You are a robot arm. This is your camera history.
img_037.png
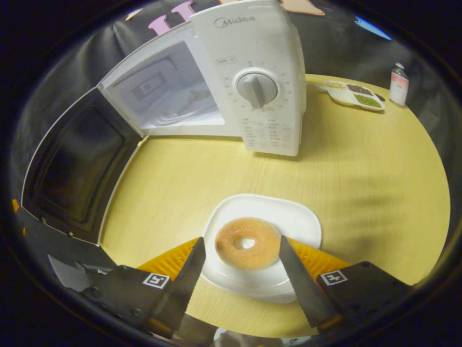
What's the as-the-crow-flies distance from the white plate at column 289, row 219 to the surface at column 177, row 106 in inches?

about 15.3 inches

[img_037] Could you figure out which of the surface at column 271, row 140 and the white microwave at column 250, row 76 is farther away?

the surface at column 271, row 140

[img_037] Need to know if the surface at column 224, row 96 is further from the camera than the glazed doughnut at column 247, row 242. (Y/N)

Y

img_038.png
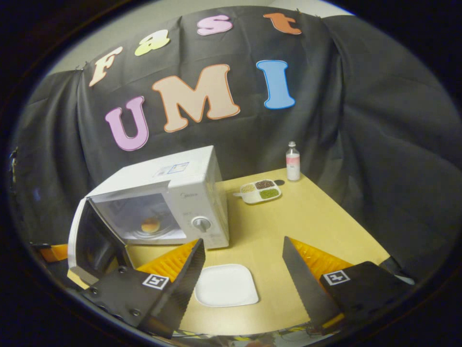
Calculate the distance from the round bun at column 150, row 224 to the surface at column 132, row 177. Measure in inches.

about 7.7 inches

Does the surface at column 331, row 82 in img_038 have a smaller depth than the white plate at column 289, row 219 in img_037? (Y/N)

N

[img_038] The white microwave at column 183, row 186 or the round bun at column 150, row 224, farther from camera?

the round bun

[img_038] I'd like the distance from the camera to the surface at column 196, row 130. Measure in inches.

about 27.2 inches

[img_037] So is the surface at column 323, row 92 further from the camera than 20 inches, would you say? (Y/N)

N

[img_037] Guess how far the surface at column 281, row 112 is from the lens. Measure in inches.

about 6.2 inches

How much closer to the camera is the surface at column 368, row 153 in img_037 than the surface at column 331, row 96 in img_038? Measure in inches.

16.9 inches

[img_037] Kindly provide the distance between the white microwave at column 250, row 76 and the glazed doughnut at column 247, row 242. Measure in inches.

about 7.9 inches

